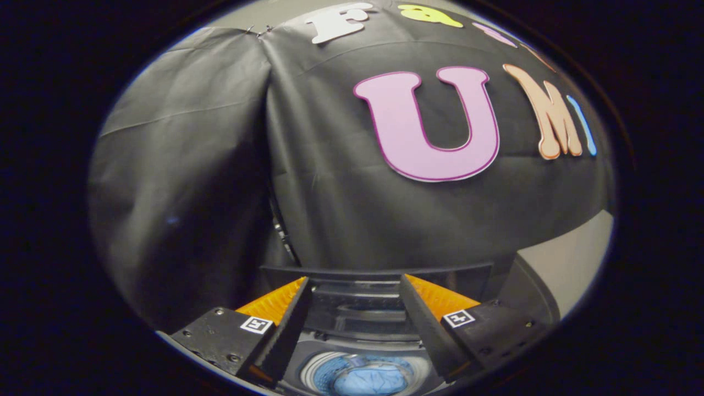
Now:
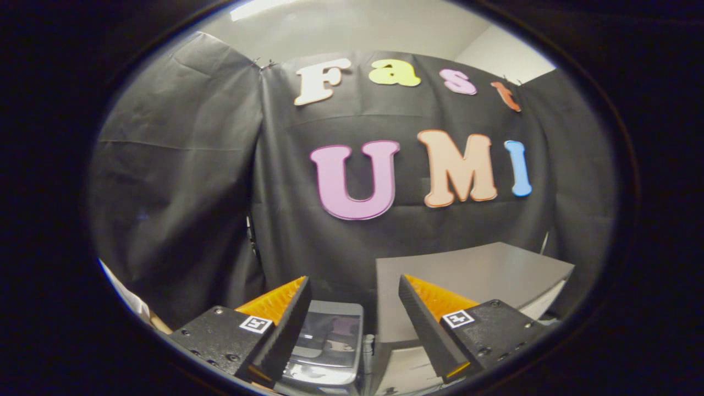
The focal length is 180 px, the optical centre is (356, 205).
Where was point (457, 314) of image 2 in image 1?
on the gripper
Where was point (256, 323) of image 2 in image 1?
on the gripper
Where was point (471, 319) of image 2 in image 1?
on the gripper
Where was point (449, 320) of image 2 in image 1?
on the gripper
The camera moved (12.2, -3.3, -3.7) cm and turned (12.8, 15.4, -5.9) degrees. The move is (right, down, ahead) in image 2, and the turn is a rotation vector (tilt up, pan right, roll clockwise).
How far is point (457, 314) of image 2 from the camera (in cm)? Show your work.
Match in image 1: it moves with the camera, so can't triangulate
Depth ≈ 6.4 cm
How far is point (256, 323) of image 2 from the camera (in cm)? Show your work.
Match in image 1: it moves with the camera, so can't triangulate
Depth ≈ 5.9 cm
